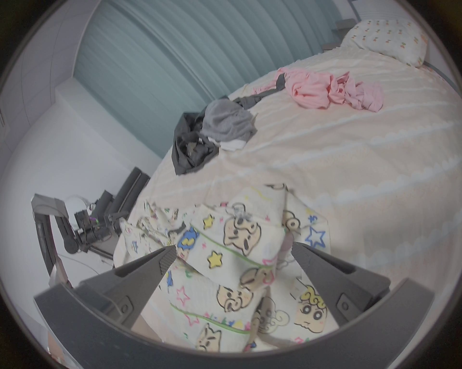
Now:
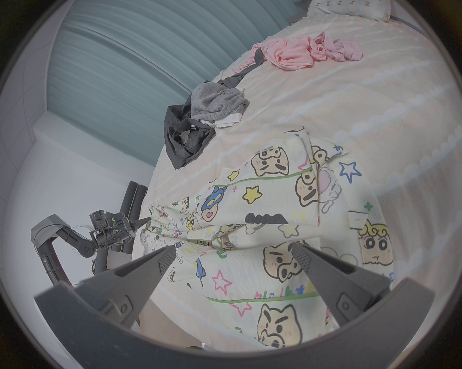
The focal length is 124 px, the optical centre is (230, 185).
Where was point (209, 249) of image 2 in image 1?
[181, 265]
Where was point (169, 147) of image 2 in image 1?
[174, 153]
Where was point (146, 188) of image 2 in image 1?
[148, 178]
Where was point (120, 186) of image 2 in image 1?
[124, 169]
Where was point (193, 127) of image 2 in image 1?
[200, 140]
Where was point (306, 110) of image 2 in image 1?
[302, 161]
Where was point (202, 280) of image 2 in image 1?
[169, 288]
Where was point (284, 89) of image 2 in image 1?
[291, 128]
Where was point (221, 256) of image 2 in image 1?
[187, 275]
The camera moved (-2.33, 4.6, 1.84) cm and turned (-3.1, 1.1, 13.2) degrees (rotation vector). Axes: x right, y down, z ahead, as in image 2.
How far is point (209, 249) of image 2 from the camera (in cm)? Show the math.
Same point in image 1: (181, 265)
Lens distortion: too large to triangulate
Depth by eye ≈ 15.3 cm
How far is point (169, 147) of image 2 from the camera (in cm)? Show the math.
Same point in image 1: (174, 153)
Lens distortion: too large to triangulate
Depth by eye ≈ 39.1 cm
